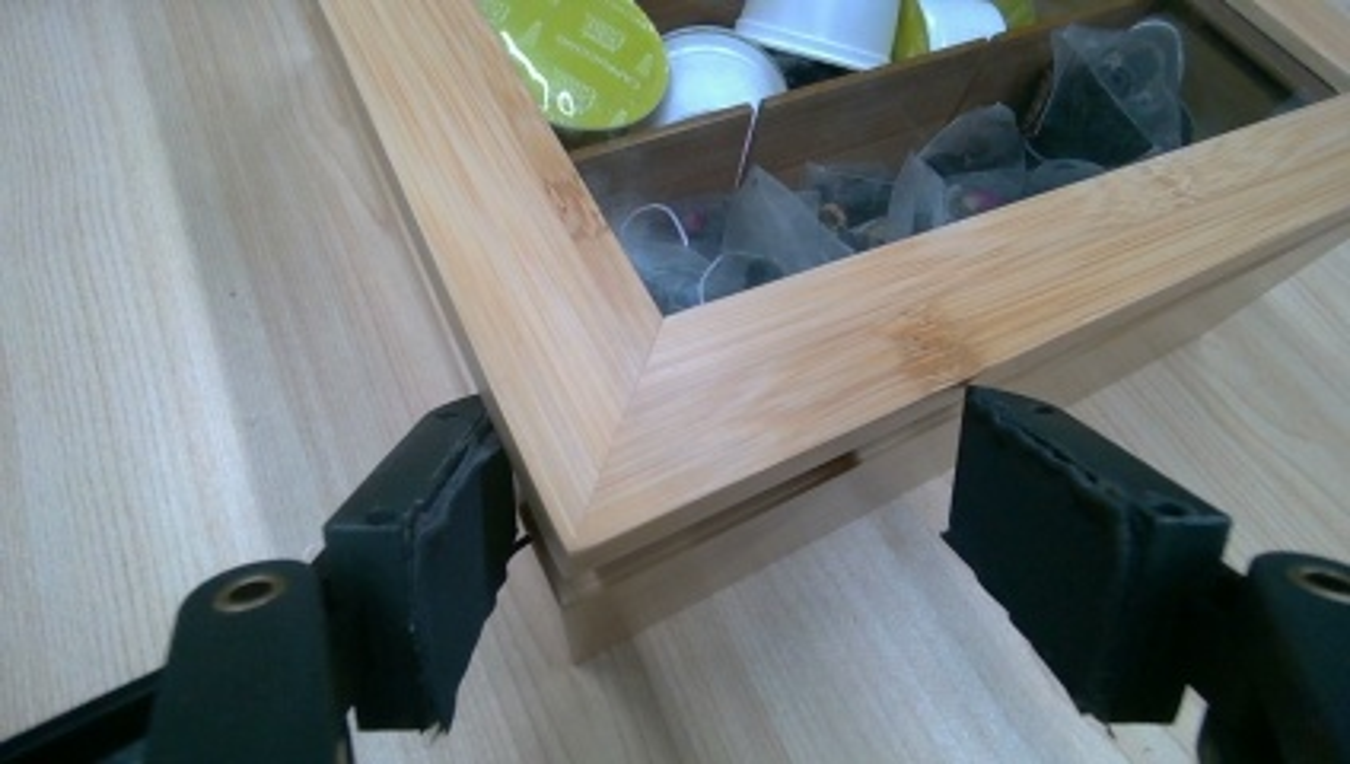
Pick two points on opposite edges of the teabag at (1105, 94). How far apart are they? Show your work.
True size ≈ 3.5 cm
Endpoints: (1049, 97), (1180, 91)
Size in the image = √((1180 − 1049)² + (97 − 91)²) = 131 px
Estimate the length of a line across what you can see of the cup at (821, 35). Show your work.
True size ≈ 4.2 cm
Endpoints: (740, 35), (893, 35)
Size in the image = 893 − 740 = 153 px
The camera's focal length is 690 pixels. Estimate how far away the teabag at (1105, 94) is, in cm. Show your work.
Depth = focal length × true size ÷ size in the image = 690 × 3.5 ÷ 131 = 18.4 cm
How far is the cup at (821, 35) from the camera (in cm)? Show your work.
Depth = focal length × true size ÷ size in the image = 690 × 4.2 ÷ 153 = 18.9 cm
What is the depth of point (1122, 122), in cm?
17.1
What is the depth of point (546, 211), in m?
0.094
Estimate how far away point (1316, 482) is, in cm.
21.1
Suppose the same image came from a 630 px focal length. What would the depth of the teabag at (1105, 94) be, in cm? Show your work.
Depth = focal length × true size ÷ size in the image = 630 × 3.5 ÷ 131 = 16.8 cm
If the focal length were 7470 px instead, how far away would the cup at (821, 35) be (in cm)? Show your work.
Depth = focal length × true size ÷ size in the image = 7470 × 4.2 ÷ 153 = 205.1 cm
